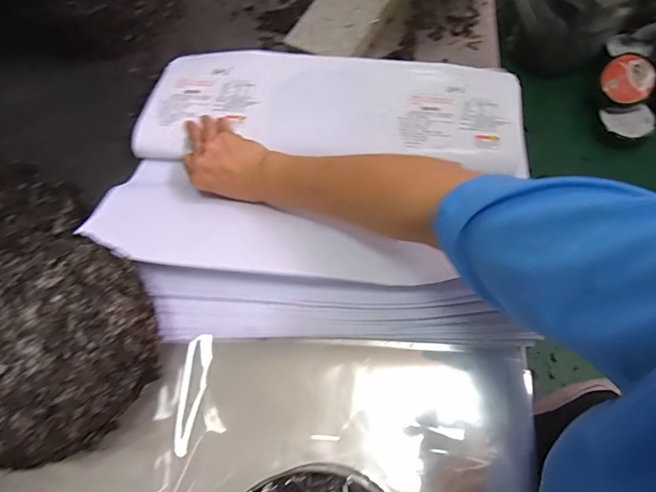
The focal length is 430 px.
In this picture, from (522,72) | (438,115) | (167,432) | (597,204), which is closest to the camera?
(597,204)

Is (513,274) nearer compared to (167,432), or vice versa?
(513,274)

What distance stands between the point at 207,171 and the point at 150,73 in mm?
283

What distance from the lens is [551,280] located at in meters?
0.232

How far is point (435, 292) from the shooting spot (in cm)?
43.3

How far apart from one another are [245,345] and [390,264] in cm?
18.1

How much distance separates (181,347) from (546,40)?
138.7cm

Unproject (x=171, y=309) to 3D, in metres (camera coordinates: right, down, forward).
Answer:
(-0.165, 0.070, 0.499)

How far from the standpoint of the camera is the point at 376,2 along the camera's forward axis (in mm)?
645

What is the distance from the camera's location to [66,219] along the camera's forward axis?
52.3 centimetres

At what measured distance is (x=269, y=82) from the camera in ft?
1.911

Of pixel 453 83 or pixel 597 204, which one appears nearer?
pixel 597 204

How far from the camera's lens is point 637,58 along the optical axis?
1140 millimetres

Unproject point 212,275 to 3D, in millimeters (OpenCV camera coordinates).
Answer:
(-124, 34, 505)

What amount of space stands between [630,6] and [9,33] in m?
1.434

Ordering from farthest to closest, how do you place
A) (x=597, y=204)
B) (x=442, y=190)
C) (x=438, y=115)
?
1. (x=438, y=115)
2. (x=442, y=190)
3. (x=597, y=204)

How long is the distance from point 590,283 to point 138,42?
2.367ft

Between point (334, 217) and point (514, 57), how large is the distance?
1.324 meters

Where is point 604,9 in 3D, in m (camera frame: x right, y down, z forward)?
(0.803, -0.686, 1.146)

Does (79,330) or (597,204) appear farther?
(79,330)

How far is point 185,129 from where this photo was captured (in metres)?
0.574

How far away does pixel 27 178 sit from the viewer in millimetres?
542

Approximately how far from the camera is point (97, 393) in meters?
0.434
